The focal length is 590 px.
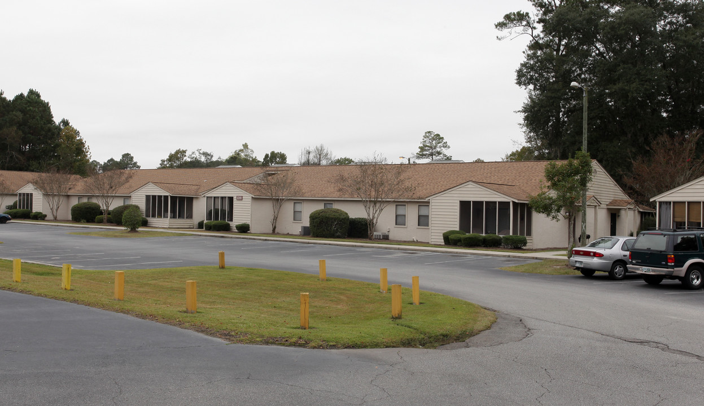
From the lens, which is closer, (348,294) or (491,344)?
(491,344)

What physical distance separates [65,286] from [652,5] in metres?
51.4

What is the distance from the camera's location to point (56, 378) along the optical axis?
6875 mm

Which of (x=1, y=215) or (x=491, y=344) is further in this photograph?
(x=1, y=215)

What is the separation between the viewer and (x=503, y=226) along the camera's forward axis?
3462 cm

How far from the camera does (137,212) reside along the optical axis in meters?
40.3

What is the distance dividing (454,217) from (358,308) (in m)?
23.4

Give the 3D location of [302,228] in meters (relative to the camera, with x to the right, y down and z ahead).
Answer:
(-3.66, 1.89, 43.25)

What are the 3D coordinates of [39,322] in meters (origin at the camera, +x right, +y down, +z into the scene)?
(-5.30, 2.03, 9.98)

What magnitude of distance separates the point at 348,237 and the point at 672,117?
29.5 metres

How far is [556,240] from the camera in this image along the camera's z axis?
33.9 metres

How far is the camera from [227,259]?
2425 cm

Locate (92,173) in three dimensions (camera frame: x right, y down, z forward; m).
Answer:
(-23.15, -2.64, 52.38)

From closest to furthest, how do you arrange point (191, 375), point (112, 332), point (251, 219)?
point (191, 375), point (112, 332), point (251, 219)

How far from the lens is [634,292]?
1680 cm

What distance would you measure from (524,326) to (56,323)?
8531 mm

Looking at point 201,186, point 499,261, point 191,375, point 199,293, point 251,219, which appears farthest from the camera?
point 201,186

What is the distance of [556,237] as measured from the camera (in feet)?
111

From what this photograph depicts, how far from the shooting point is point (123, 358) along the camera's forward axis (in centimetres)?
787

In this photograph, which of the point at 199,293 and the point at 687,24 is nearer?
the point at 199,293

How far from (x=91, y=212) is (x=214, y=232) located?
53.1 feet

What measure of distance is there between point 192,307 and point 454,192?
25981mm

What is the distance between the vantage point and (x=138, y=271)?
18281 millimetres
